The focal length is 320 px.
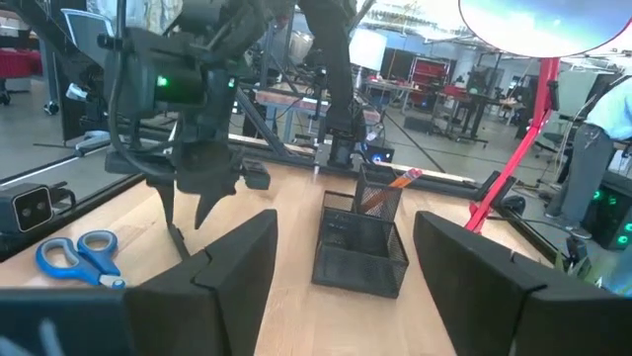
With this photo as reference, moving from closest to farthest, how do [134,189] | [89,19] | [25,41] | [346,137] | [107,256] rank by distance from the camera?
[107,256], [134,189], [346,137], [89,19], [25,41]

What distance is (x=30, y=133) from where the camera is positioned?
306.5cm

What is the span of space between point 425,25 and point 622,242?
331.4 centimetres

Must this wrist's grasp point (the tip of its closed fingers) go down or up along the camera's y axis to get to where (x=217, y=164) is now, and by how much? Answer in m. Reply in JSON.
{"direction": "up", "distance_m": 0.031}

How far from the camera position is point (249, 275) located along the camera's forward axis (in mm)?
81

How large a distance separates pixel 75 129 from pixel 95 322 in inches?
152.97

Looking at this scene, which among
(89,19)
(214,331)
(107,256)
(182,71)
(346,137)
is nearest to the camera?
(214,331)

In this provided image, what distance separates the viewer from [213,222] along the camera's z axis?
48.2cm

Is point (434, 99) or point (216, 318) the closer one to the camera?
point (216, 318)

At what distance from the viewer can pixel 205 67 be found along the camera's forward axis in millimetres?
322

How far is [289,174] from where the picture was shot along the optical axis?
74.3 centimetres

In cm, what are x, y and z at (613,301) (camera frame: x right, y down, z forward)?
(4.0, 1.7, 4.2)

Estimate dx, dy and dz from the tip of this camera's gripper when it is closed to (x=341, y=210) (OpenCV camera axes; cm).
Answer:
(3.4, 3.9, 43.4)

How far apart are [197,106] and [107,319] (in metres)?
0.31

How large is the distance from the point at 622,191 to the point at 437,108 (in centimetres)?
220.2

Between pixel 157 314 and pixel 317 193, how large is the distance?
0.62 metres

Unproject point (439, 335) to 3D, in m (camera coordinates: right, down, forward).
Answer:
(0.138, 0.175, 0.349)

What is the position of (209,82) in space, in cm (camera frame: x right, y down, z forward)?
(-10.8, -9.6, 32.9)

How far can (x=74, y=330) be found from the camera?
35mm

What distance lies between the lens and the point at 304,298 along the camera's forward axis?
1.204ft

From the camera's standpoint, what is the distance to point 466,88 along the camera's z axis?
14.304 feet

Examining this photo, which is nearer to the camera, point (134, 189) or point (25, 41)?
point (134, 189)

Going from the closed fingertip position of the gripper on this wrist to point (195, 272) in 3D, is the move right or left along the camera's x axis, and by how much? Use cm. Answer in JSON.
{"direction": "left", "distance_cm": 3.5}

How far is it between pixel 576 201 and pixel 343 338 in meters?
3.67

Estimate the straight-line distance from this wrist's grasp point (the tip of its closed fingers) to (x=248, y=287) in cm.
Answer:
4.0

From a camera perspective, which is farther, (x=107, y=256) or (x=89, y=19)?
(x=89, y=19)

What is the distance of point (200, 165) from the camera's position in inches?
13.78
